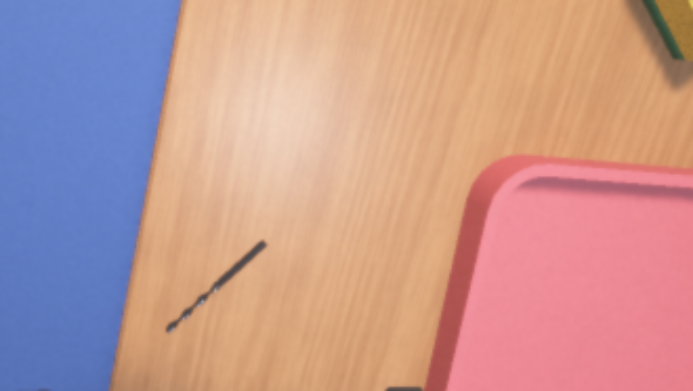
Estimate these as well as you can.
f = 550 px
the point at (446, 112) distance from viewpoint - 27.8 cm
the point at (95, 204) depth - 82.0 cm
the tray seen at (605, 341) depth value - 34.7 cm
